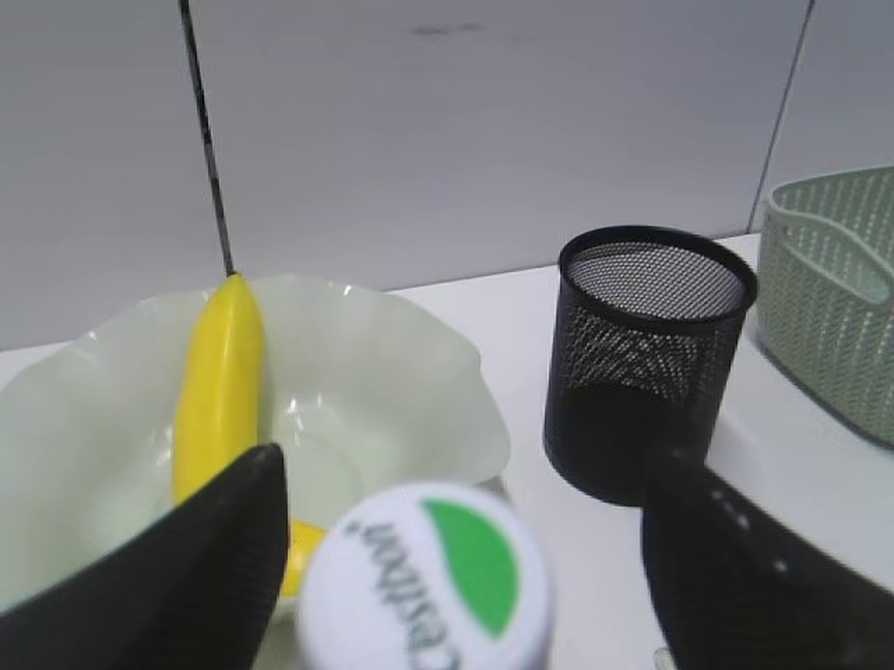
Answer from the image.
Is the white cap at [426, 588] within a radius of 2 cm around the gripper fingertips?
no
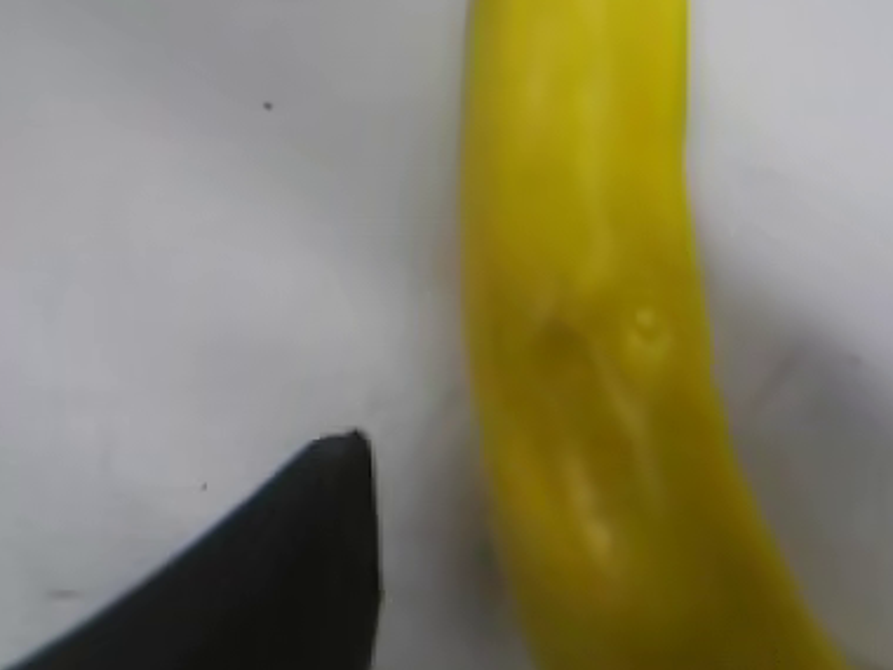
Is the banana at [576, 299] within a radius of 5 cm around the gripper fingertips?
yes
